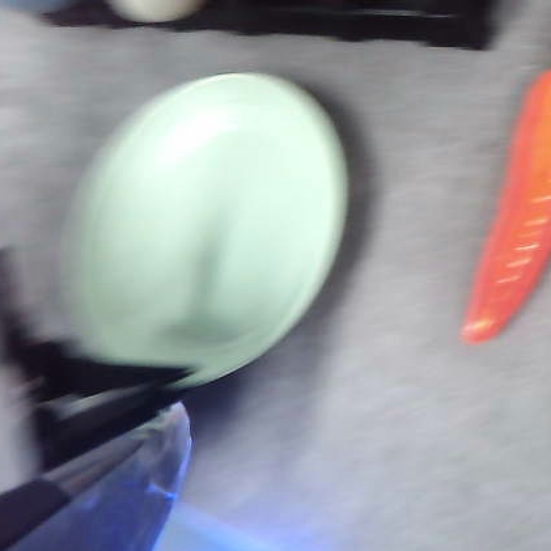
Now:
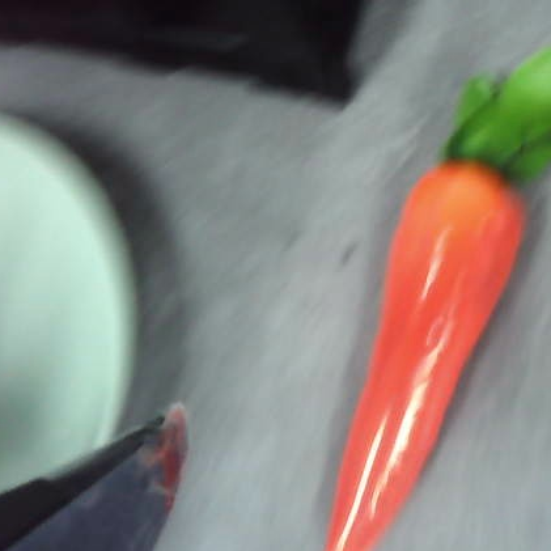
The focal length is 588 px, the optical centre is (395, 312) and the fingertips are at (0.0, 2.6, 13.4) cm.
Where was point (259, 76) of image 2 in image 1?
[426, 36]
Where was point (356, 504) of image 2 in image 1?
[490, 294]
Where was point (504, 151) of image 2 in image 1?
out of view
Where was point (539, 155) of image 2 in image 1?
out of view
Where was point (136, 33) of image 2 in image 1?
[343, 12]
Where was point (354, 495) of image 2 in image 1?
[488, 289]
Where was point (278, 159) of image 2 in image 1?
[439, 88]
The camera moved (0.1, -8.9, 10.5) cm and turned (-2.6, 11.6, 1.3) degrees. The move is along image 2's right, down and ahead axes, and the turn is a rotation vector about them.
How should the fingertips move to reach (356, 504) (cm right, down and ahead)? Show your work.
Same point in image 1: (490, 294)
Lens distortion: small
With the camera's turn undone = (490, 294) rotated by (2.6, -11.6, -1.3) degrees = (369, 267)
Shift in y = 267 - 504 = -237 px
Pixels from centre = 267 - 312 = -45 px
Depth = (focal length * move down - pixels from centre * move ahead) / shift = (588 * (-8.9) - (-45) * 10.5) / (-237) = (-5233.2 - (-472.5)) / (-237) = -4760.7 / (-237) = 20.1 cm
Right of the camera = (x - centre x) * depth / focal length = (356 - 395) * 20.1 / 588 = -1.3 cm
Down from the camera = (y - centre y) * depth / focal length = (504 - 312) * 20.1 / 588 = 6.6 cm
Offset = (right, down, depth) - fingertips = (-1.3, 6.6, 20.1) - (0.0, 2.6, 13.4) = (-1.3, 4.0, 6.7) cm
Is that point where the fingertips would close? no
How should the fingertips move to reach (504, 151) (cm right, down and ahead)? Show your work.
Same point in image 1: out of view, so can't triangulate
Estimated depth: about 19.6 cm
Right of the camera = (x - centre x) * depth / focal length = (504 - 395) * 19.6 / 588 = 3.6 cm
Down from the camera = (y - centre y) * depth / focal length = (151 - 312) * 19.6 / 588 = -5.4 cm
Offset = (right, down, depth) - fingertips = (3.6, -5.4, 19.6) - (0.0, 2.6, 13.4) = (3.6, -8.0, 6.2) cm
Is that point where the fingertips would close? no
